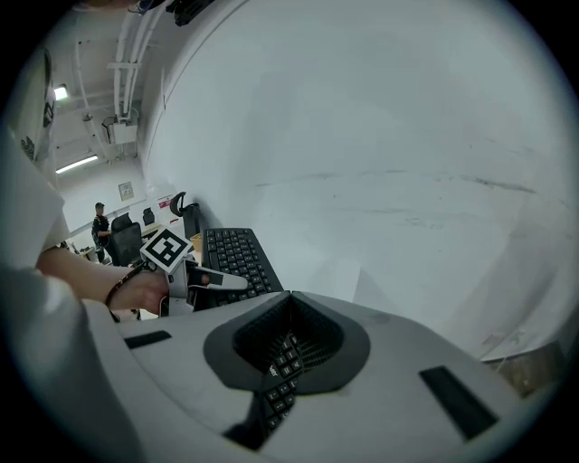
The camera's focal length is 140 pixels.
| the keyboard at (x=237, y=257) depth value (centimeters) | 28 |
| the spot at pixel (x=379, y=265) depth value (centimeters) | 40 |
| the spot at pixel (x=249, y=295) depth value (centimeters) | 24 |
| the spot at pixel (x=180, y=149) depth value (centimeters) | 83 |
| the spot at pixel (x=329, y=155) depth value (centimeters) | 37 |
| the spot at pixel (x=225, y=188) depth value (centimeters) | 67 |
